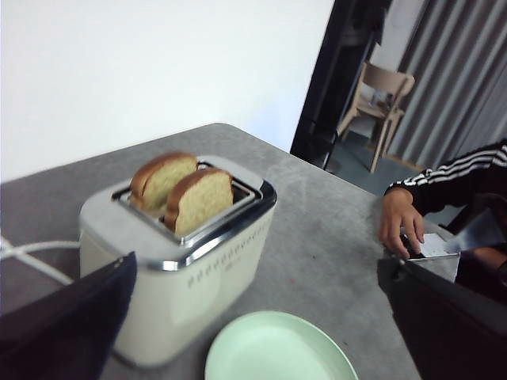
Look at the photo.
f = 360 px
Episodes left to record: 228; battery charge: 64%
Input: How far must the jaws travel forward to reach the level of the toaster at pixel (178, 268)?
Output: 20.0 centimeters
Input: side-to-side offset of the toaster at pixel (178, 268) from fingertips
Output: 8.2 centimeters to the left
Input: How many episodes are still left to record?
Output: There are 228 episodes left to record.
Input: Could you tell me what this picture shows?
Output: Two slices of bread stick out of a pale toaster on a grey table, with a light green plate in front, a person's hand at the right and a wooden chair in the background.
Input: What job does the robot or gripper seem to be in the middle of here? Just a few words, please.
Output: Making or serving toast
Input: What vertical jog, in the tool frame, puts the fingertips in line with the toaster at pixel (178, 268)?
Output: 13.1 centimeters down
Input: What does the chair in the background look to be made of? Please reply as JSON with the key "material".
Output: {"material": "wood"}
